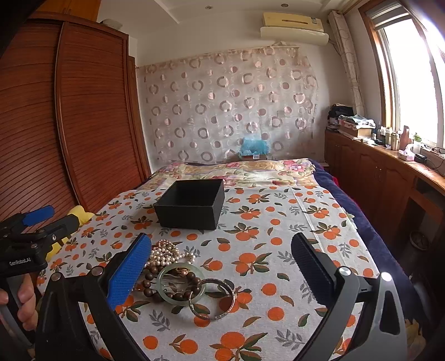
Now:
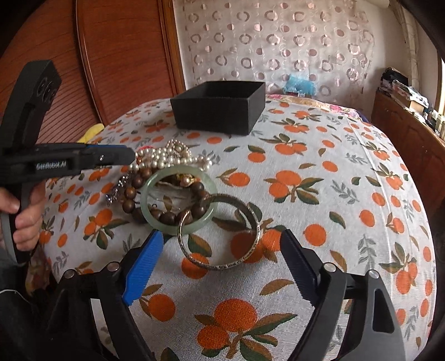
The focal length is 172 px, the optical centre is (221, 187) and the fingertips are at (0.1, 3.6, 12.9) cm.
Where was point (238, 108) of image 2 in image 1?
[205, 214]
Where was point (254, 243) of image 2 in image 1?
[232, 302]
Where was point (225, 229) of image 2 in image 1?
[214, 297]
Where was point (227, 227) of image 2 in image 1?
[215, 296]
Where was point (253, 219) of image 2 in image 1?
[229, 289]
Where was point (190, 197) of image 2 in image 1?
[187, 282]
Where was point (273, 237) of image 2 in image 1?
[243, 296]
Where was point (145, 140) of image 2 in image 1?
[137, 237]
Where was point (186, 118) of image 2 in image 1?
[167, 220]
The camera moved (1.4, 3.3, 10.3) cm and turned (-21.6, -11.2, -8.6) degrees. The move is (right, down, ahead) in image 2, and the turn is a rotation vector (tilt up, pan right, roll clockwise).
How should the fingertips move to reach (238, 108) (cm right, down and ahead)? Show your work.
Match in image 1: (205, 214)
Lens distortion: too large to triangulate
Depth: about 21.2 cm
Right of the camera: about 2.2 cm
Down from the camera: about -10.5 cm
Offset = (right, down, depth) - fingertips = (2.2, -10.5, 21.2) - (0.1, 3.6, 12.9) = (2.1, -14.1, 8.3) cm
If I closed now, would that point be between the fingertips? no
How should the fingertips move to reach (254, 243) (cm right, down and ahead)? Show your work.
Match in image 1: (232, 302)
Lens distortion: too large to triangulate
Depth: about 11.6 cm
Right of the camera: about 2.3 cm
Down from the camera: about 4.0 cm
Offset = (right, down, depth) - fingertips = (2.3, 4.0, 11.6) - (0.1, 3.6, 12.9) = (2.2, 0.4, -1.3) cm
If I closed now, would that point be between the fingertips? maybe
